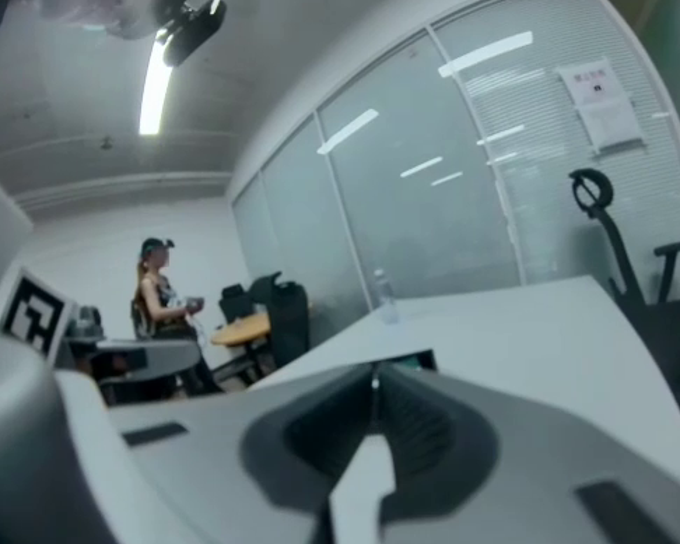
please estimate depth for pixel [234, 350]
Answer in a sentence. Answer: From where the picture was taken, pixel [234, 350] is about 3.1 m away.
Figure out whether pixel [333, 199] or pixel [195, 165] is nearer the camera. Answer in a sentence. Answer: In the comparison between pixel [195, 165] and pixel [333, 199], the closer to the camera is pixel [333, 199].
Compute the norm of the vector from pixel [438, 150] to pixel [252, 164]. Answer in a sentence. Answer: The direct distance between pixel [438, 150] and pixel [252, 164] works out to 2.4 m.
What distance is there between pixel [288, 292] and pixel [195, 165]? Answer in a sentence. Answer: Between pixel [288, 292] and pixel [195, 165], the distance is 3.3 m.
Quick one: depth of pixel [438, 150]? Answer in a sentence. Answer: From the viewpoint of this photo, pixel [438, 150] is 1.0 m away.
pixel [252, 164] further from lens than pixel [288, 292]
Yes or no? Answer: yes
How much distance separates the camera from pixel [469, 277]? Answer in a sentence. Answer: Pixel [469, 277] sits 1.1 m from the camera.
